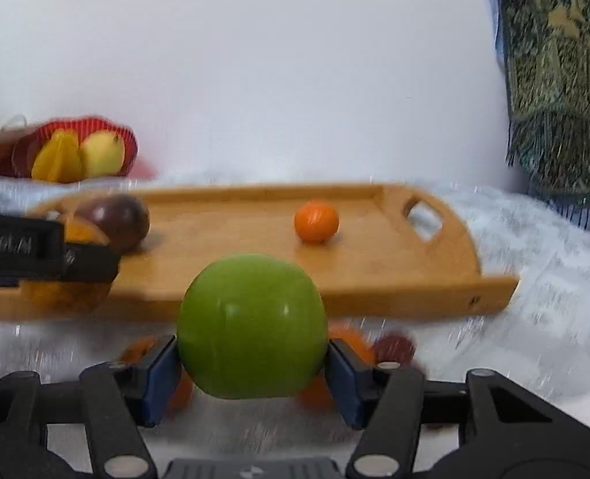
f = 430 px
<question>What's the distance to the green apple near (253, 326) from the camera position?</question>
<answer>From where the picture was taken, the green apple near (253, 326) is about 11.2cm away.</answer>
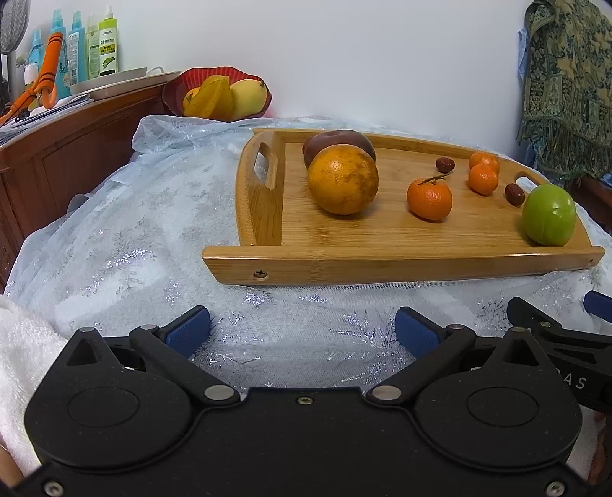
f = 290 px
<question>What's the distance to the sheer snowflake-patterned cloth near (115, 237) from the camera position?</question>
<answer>From where the picture was taken, the sheer snowflake-patterned cloth near (115, 237) is about 21.0cm away.</answer>
